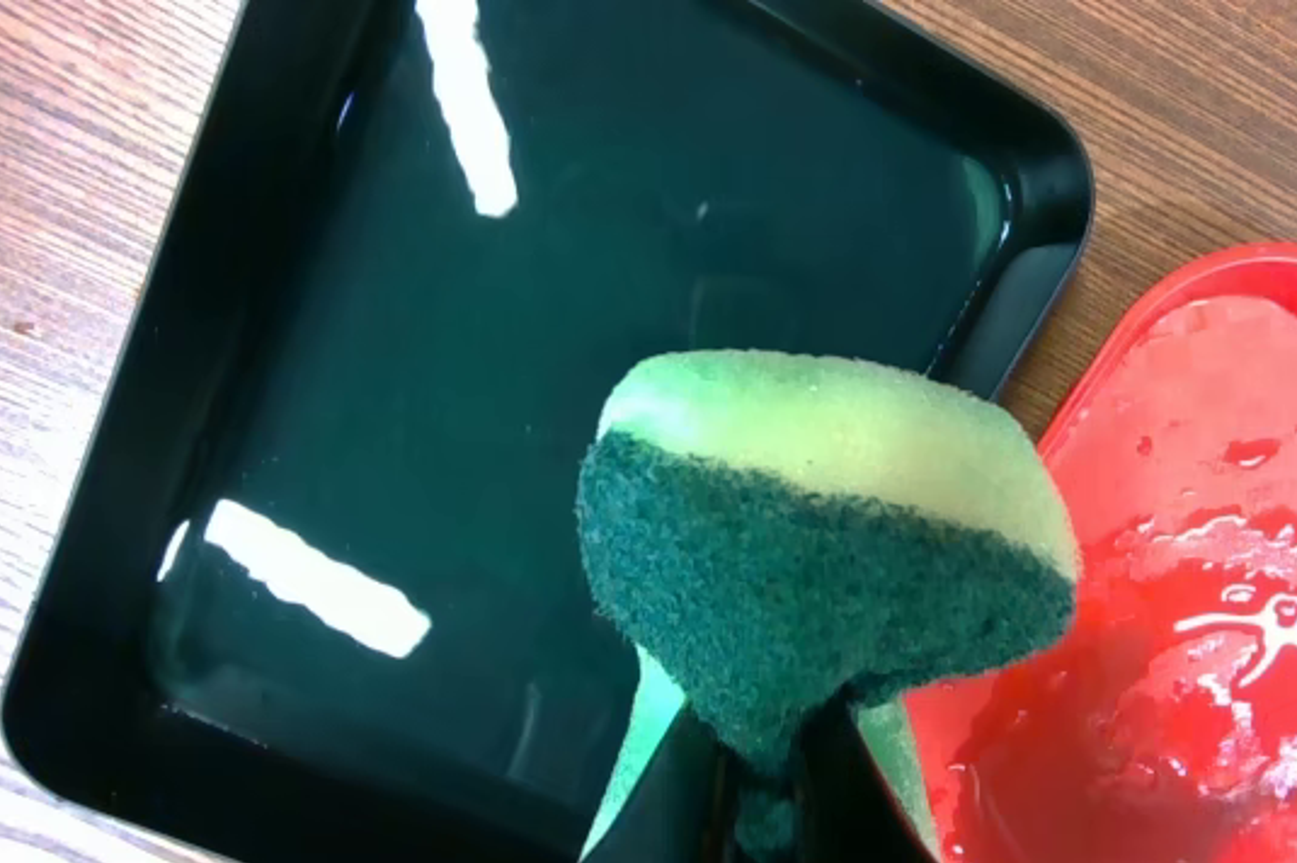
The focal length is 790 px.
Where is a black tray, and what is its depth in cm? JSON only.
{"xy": [801, 192], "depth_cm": 21.4}
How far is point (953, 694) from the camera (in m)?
0.25
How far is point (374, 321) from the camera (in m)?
0.22
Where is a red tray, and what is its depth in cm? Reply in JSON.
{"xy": [1276, 716], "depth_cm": 26.1}
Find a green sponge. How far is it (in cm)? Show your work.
Position in the image: (823, 517)
Edges: (596, 599), (1071, 592)
Size in pixels = √((1071 − 596)² + (599 − 592)²) = 475 px
Actual size ≈ 4.9 cm
Distance = focal length × actual size ÷ size in pixels = 790 × 4.9 ÷ 475 = 8.1 cm
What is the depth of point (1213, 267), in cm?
21.0
